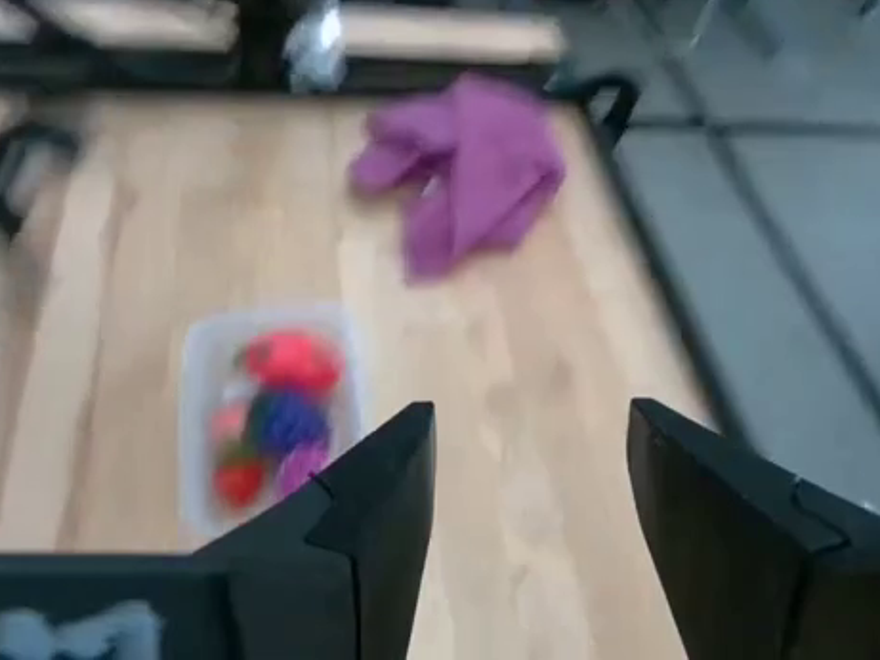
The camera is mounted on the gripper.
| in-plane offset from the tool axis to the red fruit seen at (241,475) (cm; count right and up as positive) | (-16, -19) |
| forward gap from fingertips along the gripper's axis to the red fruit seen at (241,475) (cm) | 25 |
